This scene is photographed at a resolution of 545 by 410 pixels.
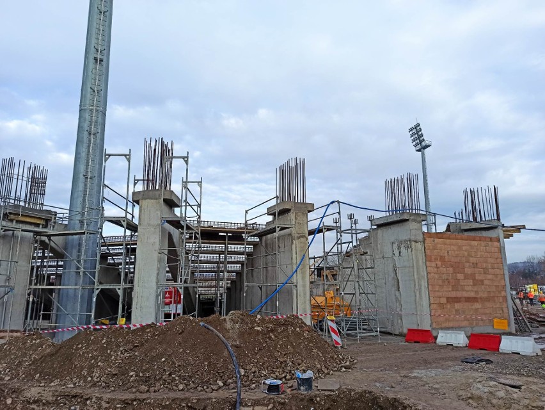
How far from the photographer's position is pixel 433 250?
55.5ft

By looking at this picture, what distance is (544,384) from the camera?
8.39 metres

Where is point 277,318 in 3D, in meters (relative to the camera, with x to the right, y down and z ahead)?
(0.18, 3.75, 12.01)

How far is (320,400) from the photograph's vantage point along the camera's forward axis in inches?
295

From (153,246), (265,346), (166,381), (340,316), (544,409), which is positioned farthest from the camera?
(340,316)

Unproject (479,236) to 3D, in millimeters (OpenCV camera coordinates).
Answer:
(10693, 1603, 18688)

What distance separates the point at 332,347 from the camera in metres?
11.1

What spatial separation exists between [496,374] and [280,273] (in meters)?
8.30

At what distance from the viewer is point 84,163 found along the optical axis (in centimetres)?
1517

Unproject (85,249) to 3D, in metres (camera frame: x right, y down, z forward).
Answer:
(-7.25, 1.72, 14.01)

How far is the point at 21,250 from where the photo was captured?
14.2 m

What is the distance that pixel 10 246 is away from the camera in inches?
553

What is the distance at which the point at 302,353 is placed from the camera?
10.0 metres

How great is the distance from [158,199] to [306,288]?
21.8 ft

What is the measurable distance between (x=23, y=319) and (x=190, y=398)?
1060cm

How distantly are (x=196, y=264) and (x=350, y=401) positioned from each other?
1080 centimetres

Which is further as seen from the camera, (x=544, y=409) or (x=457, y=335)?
(x=457, y=335)

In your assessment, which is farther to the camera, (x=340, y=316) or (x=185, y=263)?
(x=340, y=316)

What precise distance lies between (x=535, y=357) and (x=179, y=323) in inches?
454

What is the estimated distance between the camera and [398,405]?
7.14 metres

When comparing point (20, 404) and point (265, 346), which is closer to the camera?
point (20, 404)

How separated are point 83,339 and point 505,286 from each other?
1883 centimetres

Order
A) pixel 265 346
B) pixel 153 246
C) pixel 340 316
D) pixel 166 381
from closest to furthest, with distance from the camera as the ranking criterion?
pixel 166 381 → pixel 265 346 → pixel 153 246 → pixel 340 316
